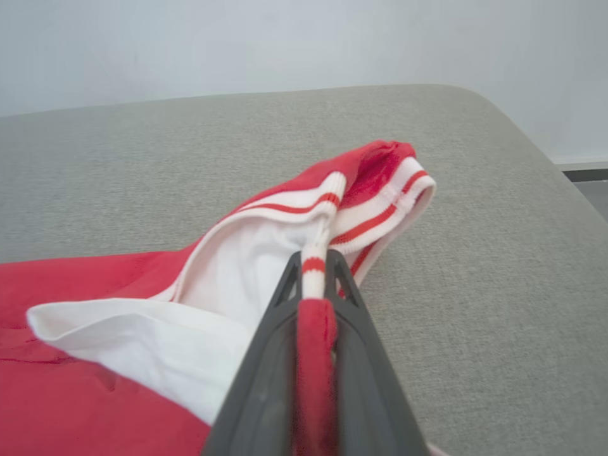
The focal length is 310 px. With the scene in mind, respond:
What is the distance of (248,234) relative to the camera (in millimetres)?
141

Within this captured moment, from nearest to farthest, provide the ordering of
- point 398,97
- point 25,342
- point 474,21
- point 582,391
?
point 582,391 < point 25,342 < point 398,97 < point 474,21

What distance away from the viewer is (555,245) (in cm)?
20.7

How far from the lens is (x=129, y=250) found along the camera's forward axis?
0.709 feet

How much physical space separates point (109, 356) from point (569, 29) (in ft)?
2.529

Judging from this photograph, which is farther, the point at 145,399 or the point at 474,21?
the point at 474,21

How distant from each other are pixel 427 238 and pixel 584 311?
0.105 m

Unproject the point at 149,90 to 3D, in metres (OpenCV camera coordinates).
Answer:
(-0.266, -0.236, 0.570)

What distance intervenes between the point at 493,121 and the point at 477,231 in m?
0.194

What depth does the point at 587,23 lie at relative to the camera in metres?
0.496

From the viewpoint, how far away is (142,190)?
0.258 meters

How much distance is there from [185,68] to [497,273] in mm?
561

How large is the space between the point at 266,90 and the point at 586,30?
567 millimetres

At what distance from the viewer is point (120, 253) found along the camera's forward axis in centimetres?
21.5

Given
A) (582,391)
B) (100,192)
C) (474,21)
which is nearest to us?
(582,391)

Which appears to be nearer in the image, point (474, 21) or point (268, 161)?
point (268, 161)

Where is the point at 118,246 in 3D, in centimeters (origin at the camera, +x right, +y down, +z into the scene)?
(-12.6, 1.3, 21.9)

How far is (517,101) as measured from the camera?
59.0cm

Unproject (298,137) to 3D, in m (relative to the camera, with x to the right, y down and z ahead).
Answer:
(-0.005, -0.087, 0.306)

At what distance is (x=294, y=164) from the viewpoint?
27.5cm

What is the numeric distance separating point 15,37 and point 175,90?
0.240m

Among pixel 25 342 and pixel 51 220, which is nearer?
pixel 25 342

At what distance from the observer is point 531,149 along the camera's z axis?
0.981ft
